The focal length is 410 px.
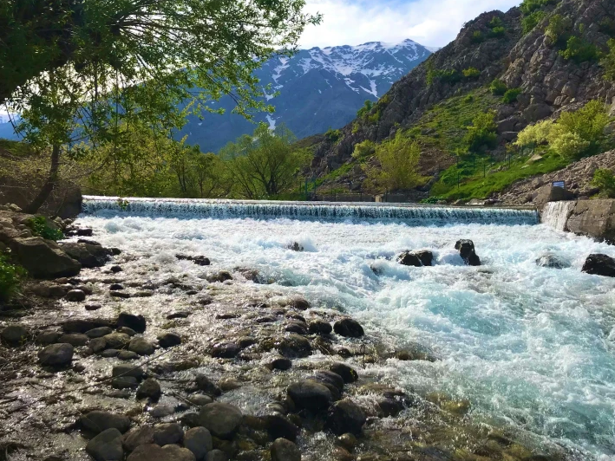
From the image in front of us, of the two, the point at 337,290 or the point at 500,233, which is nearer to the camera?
the point at 337,290

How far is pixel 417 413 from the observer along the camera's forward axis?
223 inches

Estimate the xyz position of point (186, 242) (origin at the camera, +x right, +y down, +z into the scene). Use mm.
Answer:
(-5440, 530, 18540)

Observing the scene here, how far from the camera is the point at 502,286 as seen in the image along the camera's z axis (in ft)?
44.4

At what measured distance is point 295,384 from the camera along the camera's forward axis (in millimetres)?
5781

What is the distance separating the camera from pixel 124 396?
5.45 metres

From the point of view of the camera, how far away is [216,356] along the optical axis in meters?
7.09

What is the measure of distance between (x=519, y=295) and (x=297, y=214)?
17.6m

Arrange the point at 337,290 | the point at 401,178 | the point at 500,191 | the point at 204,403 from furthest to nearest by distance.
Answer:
the point at 401,178, the point at 500,191, the point at 337,290, the point at 204,403

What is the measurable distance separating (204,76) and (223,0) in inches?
54.9

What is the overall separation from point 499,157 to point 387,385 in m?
71.3

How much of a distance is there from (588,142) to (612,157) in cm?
970

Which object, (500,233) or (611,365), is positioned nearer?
(611,365)

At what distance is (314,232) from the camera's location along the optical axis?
76.5 feet

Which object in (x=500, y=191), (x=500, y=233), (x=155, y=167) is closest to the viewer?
(x=155, y=167)

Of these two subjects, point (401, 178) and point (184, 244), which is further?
point (401, 178)

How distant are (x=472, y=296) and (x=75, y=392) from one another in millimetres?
10259

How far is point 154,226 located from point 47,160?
6.96 metres

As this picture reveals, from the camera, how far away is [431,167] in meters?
73.6

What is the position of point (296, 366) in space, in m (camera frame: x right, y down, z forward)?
(-0.19, 2.29, 6.87)

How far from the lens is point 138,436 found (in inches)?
173

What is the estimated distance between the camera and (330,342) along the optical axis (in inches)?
317

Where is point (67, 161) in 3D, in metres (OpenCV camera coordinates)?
(-9.43, -2.70, 16.12)
